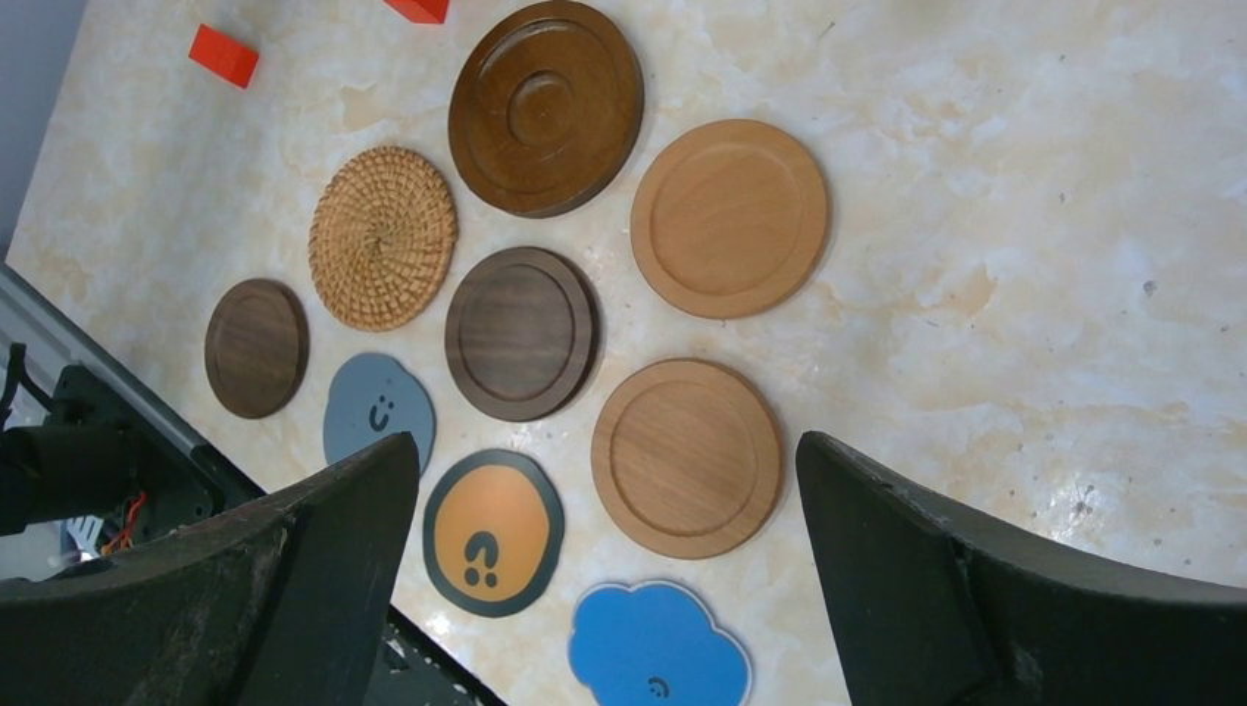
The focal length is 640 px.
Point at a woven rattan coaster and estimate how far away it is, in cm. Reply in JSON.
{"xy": [383, 221], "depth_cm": 36.6}
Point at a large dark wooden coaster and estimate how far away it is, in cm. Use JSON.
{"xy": [521, 319], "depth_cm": 32.5}
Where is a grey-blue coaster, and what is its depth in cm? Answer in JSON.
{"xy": [378, 405], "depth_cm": 36.4}
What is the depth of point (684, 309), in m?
0.291
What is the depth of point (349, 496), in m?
0.109
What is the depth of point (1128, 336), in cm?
23.0
